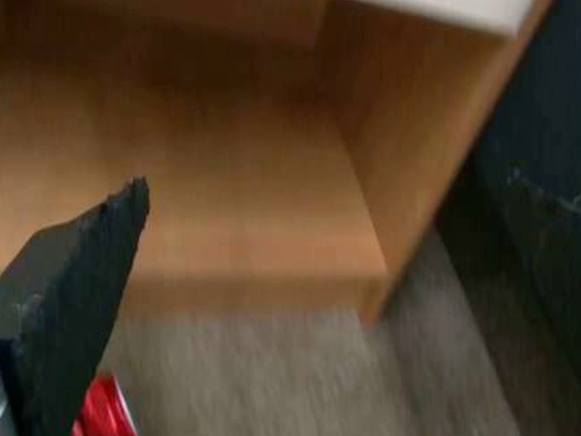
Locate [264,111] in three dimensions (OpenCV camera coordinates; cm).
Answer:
(-3.0, -9.5, 52.0)

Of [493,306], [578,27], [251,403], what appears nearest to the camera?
[578,27]

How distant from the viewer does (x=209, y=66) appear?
1.750ft

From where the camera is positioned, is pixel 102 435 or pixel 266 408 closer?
pixel 102 435

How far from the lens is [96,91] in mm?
459

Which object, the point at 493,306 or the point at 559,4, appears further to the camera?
the point at 493,306

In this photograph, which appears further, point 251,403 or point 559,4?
point 251,403

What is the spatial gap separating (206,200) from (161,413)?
149 millimetres

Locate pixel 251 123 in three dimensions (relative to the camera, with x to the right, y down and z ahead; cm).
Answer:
(-4.4, -8.1, 50.3)

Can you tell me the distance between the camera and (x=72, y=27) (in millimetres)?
497

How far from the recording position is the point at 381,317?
50.3 centimetres

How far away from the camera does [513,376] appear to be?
0.504m

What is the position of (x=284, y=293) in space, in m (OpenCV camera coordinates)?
(-0.005, 0.056, 0.440)

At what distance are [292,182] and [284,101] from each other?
0.103 meters

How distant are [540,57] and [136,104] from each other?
0.377m

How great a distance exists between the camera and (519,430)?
482 mm

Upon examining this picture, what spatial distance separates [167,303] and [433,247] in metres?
0.349

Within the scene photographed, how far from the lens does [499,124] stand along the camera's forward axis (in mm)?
341

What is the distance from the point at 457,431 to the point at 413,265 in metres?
0.155

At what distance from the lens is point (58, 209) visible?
0.376 metres

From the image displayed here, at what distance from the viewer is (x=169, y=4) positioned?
0.549 metres

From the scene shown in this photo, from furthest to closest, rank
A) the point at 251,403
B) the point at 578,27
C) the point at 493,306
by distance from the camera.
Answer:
the point at 493,306, the point at 251,403, the point at 578,27

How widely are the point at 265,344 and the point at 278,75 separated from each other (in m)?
0.260
